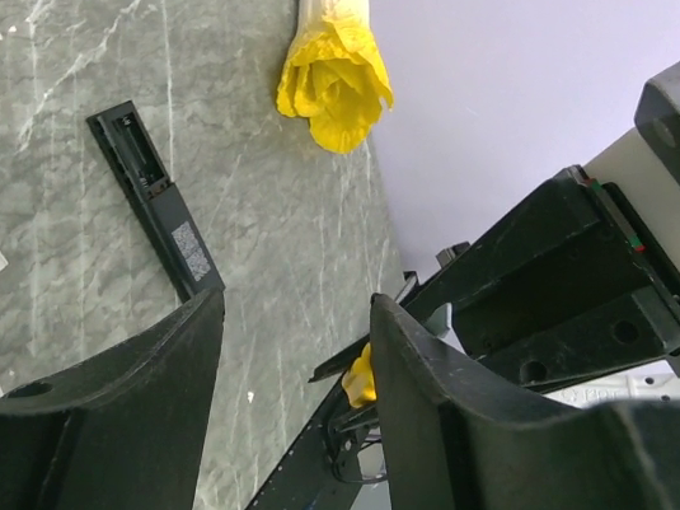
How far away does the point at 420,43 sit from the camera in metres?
0.71

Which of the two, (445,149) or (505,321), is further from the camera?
(445,149)

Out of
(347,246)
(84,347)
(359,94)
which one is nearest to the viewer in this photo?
(84,347)

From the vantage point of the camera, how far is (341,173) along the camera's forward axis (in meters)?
0.63

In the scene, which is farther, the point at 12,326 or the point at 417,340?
the point at 12,326

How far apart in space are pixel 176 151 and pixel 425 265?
0.54 m

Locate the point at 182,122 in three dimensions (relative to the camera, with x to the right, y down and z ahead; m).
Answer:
(-0.121, -0.102, 0.375)

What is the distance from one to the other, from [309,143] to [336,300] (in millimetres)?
182

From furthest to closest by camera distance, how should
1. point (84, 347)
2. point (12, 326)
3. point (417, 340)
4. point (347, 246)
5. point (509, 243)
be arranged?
point (347, 246), point (84, 347), point (12, 326), point (509, 243), point (417, 340)

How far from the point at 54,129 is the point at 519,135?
0.60 m

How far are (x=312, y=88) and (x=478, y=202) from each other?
349mm

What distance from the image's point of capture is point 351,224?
63.6 centimetres

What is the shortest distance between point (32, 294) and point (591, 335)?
0.863 ft

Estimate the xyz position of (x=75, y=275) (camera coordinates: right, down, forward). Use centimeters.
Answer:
(-15.4, 1.2, 28.1)

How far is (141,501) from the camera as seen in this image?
0.272 feet

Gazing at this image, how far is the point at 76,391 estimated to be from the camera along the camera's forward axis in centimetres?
7.3

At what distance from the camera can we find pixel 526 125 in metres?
0.70

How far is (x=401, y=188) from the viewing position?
792 mm

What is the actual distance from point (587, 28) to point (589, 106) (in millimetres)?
96

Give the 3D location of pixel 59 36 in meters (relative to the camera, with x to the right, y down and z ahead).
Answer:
(-0.168, -0.131, 0.285)

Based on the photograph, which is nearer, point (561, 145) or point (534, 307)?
point (534, 307)

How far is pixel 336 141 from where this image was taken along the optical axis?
582 mm

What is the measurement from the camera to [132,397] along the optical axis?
0.08 m
